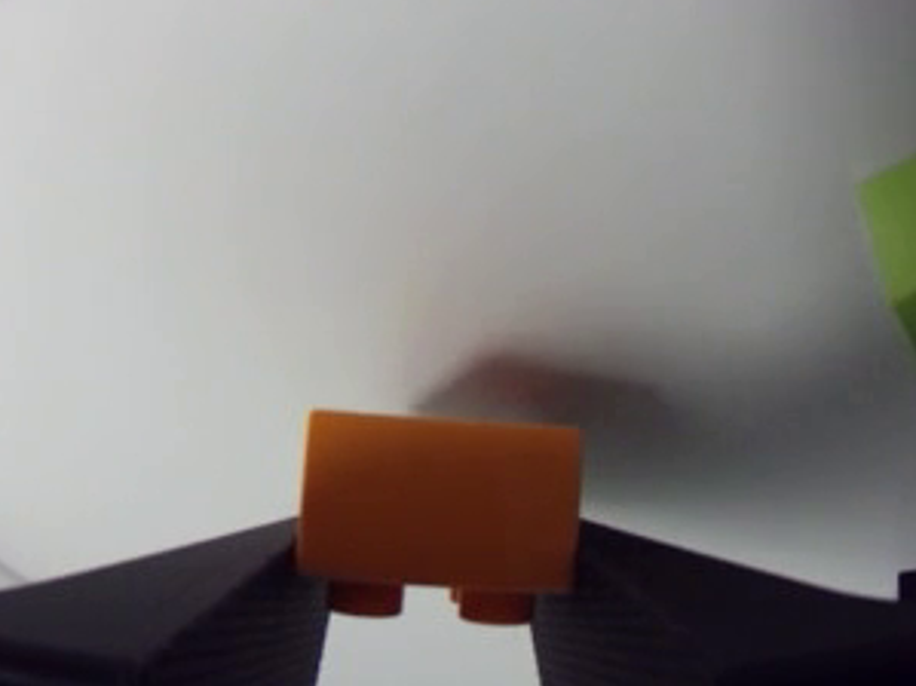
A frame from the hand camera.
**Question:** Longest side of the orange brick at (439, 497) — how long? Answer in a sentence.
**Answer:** I make the orange brick at (439, 497) about 0.032 m.

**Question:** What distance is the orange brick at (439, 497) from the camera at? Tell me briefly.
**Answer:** Roughly 0.077 m from the viewpoint.

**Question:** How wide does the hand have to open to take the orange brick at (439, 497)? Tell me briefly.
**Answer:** About 0.019 m, judging by the image.

